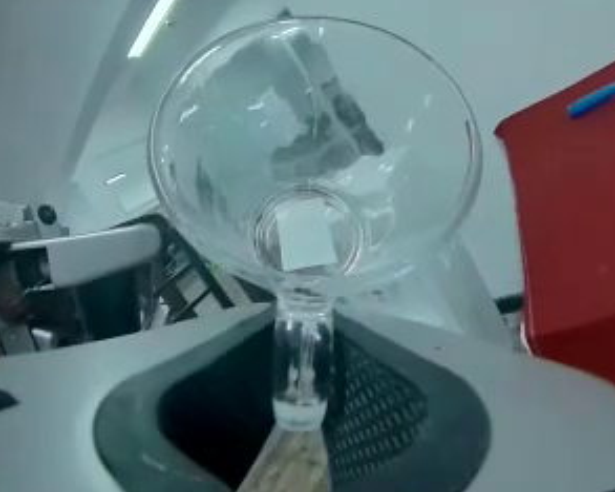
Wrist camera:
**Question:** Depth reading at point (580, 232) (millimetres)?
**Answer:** Approximately 381 millimeters.

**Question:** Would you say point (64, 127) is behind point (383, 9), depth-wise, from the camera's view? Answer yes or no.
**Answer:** Yes.

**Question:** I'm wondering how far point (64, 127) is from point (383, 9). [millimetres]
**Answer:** Approximately 2706 millimeters.

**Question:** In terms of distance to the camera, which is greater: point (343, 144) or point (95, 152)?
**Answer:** Point (95, 152).

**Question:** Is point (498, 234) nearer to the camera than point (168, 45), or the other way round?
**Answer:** Point (498, 234).

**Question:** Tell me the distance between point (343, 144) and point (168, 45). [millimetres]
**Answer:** Approximately 4157 millimeters.

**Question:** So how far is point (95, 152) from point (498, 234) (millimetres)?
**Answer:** Approximately 4423 millimeters.

